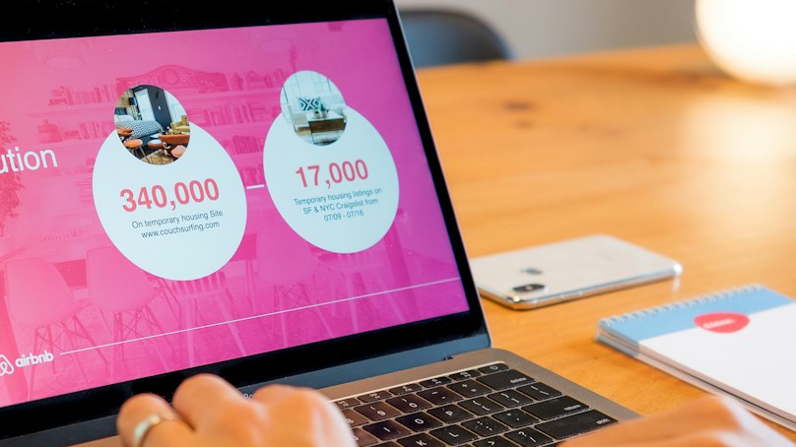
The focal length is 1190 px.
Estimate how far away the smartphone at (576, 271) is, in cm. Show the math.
Edges: (478, 291), (662, 255)
Real span across the view ≈ 15.6 cm
Span in the image = sqrt((662 - 478)^2 + (291 - 255)^2) = 187 px
Depth = focal length * real span / span in the image = 1190 * 15.6 / 187 = 99.3 cm
